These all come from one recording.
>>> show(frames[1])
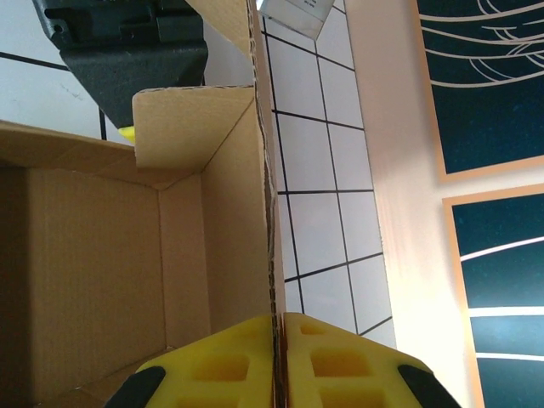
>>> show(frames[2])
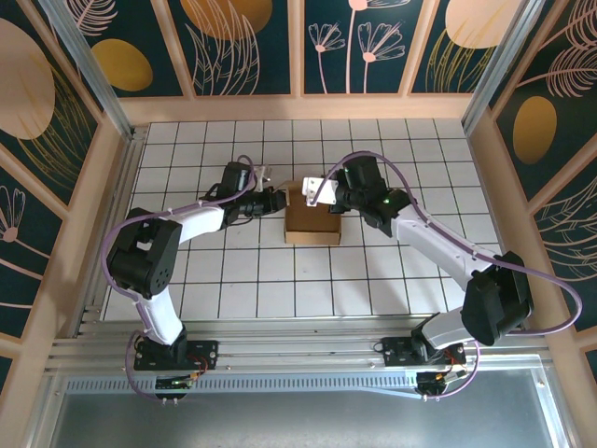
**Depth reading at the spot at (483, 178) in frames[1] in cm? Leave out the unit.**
42.5

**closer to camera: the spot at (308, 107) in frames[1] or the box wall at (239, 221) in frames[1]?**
box wall at (239, 221) in frames[1]

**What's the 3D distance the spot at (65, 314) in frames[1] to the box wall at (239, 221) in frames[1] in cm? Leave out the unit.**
14.2

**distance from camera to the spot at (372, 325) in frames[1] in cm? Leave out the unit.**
48.1

